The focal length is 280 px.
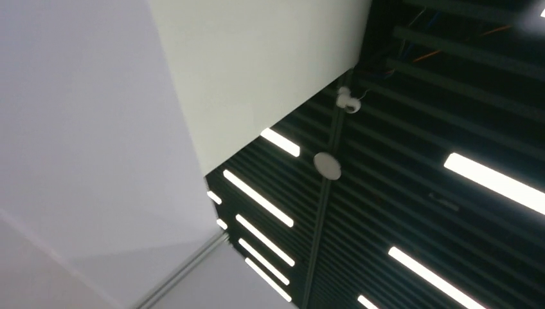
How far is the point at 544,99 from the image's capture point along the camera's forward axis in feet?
2.171
